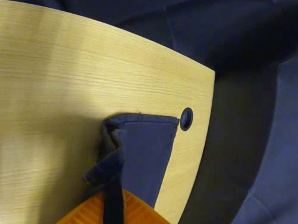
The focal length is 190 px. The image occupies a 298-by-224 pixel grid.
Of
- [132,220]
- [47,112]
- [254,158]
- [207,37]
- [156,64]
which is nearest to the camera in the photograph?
[132,220]

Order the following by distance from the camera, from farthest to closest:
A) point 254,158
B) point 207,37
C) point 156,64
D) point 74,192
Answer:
point 207,37, point 254,158, point 156,64, point 74,192

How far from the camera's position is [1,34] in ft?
0.45

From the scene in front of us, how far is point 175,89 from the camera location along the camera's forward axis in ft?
1.22

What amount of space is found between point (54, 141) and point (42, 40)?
5.46 inches

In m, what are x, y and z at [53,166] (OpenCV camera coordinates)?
(-0.120, 0.079, 0.212)

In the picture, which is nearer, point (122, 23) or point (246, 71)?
point (246, 71)

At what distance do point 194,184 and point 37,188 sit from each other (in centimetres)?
45.1

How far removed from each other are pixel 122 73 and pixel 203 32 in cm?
34.4

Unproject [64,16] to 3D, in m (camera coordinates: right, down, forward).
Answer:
(-0.096, -0.132, 0.185)

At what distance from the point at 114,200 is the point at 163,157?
0.857 feet

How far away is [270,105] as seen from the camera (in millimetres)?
381

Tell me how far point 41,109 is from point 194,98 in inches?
13.19

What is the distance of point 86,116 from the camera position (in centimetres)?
23.9

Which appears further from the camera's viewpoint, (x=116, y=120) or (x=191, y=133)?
(x=191, y=133)

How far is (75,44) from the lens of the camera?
20.6cm

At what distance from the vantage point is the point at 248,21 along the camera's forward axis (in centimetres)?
38.6

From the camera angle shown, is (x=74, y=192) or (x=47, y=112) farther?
(x=74, y=192)

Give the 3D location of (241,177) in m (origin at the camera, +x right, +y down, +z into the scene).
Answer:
(0.240, 0.182, 0.418)

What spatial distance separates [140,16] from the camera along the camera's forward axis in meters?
0.50

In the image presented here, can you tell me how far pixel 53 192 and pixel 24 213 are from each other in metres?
0.06

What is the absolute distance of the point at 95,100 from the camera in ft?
0.80

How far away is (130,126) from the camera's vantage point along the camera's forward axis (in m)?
0.28
